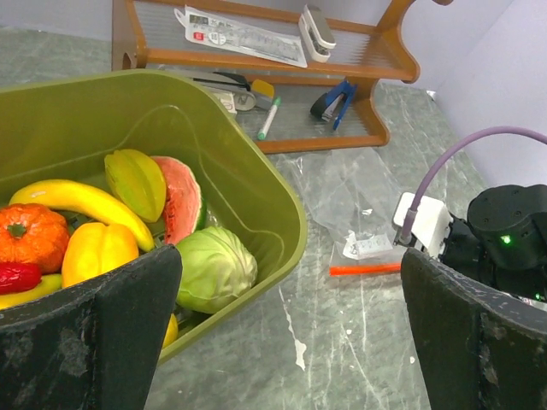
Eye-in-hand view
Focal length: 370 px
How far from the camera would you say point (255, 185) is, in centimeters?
42.8 cm
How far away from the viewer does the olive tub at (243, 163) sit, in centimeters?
43.1 cm
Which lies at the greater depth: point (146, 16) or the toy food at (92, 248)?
point (146, 16)
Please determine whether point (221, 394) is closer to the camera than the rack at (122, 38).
yes
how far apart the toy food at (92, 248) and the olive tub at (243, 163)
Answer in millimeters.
177 mm
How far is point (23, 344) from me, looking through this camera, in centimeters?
7.0 cm
